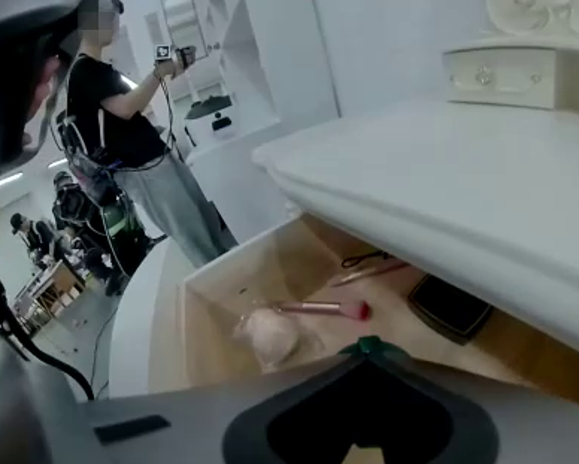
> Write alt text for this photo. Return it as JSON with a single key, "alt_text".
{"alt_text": "An open drawer in a white dressing table holding a pink-tipped brush, a beige puff and a dark compact, with people standing in the room behind."}
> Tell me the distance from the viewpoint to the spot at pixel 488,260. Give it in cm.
5.0 cm, roughly.
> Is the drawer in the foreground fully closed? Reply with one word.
No
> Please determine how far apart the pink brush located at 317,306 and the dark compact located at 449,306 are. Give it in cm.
About 12.3 cm.
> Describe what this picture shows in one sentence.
A tilted view from a gripper shows an open wooden drawer with a few makeup items under a white tabletop, while a person in a black T-shirt wearing equipment stands in the background with others farther back.
